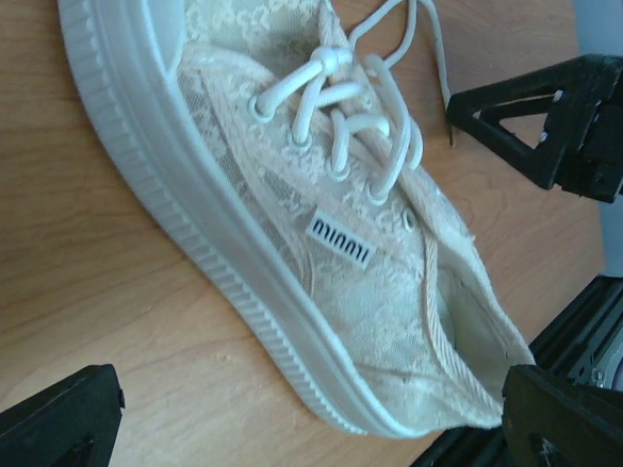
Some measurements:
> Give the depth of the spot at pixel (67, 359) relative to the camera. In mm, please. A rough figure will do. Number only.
133
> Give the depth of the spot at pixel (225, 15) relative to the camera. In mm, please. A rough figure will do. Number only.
135
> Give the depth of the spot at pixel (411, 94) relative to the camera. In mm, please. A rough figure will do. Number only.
276
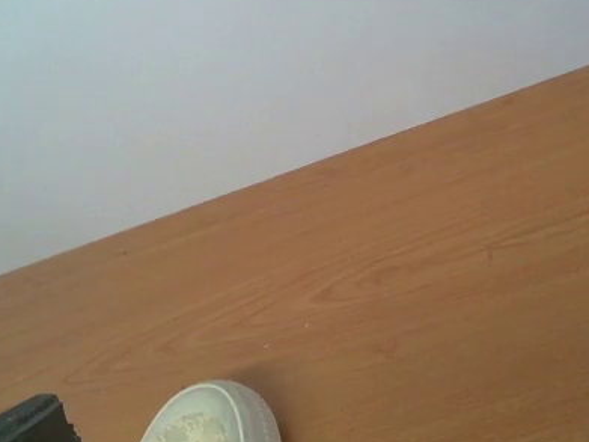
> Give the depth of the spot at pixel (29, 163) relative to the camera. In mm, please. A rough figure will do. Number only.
635
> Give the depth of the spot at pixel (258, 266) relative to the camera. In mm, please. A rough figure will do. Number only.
547
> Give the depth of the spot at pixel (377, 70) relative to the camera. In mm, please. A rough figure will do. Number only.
563
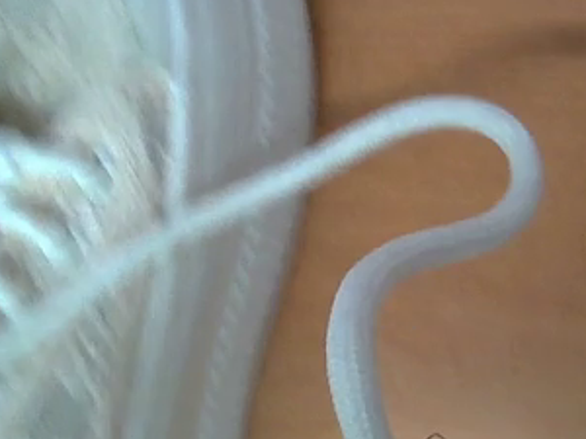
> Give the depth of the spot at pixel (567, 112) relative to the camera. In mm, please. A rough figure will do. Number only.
159
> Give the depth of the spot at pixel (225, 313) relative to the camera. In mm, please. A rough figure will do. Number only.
178
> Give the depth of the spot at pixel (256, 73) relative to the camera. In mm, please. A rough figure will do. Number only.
174
